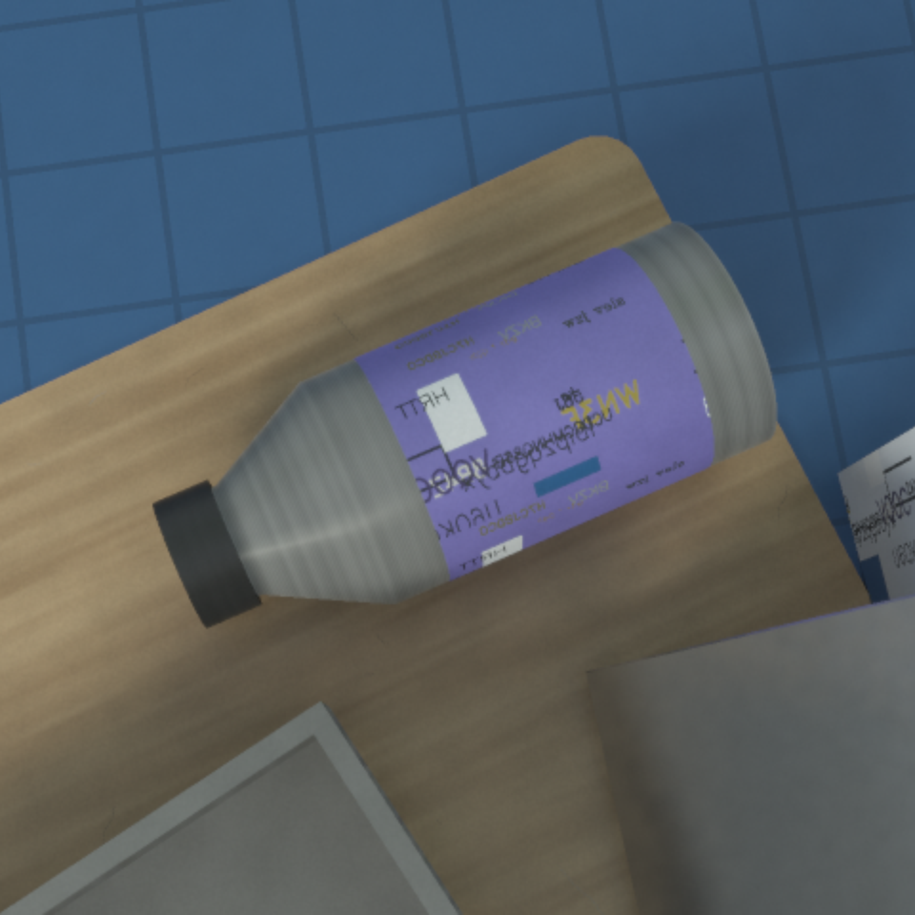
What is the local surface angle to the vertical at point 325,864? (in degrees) 90 degrees
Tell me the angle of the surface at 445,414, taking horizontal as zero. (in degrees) 7 degrees
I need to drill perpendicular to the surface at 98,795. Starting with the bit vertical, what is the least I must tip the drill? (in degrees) 0 degrees
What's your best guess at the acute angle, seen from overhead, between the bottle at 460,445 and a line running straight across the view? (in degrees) 24 degrees
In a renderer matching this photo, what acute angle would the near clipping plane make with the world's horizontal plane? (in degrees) 10 degrees
